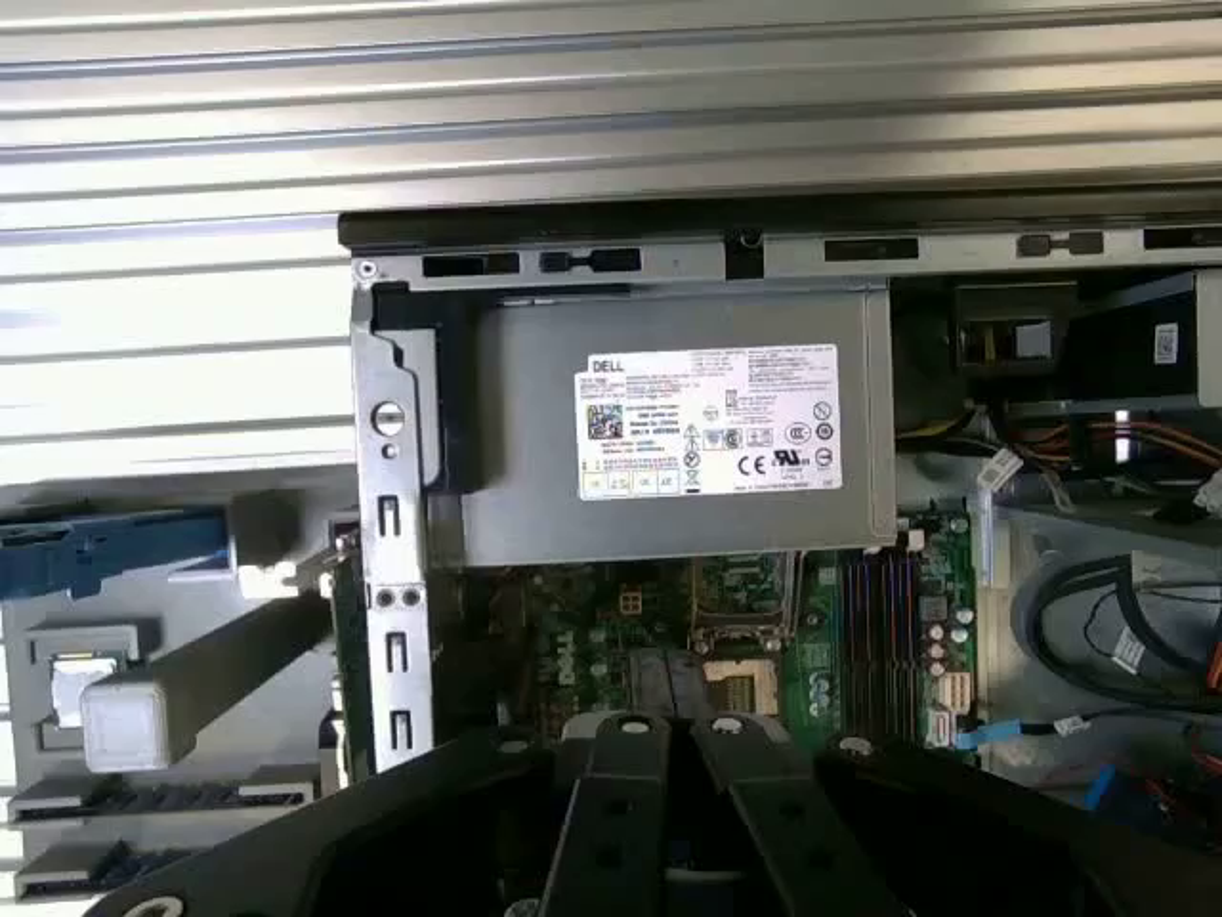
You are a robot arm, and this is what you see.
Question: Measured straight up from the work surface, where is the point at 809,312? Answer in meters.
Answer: 0.148 m

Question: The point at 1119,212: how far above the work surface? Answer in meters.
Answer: 0.158 m

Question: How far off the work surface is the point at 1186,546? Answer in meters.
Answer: 0.125 m

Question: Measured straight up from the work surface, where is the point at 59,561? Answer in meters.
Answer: 0.138 m

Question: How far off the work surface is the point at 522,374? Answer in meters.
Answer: 0.150 m

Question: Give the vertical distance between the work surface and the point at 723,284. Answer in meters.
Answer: 0.155 m

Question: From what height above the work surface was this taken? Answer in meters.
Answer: 0.372 m

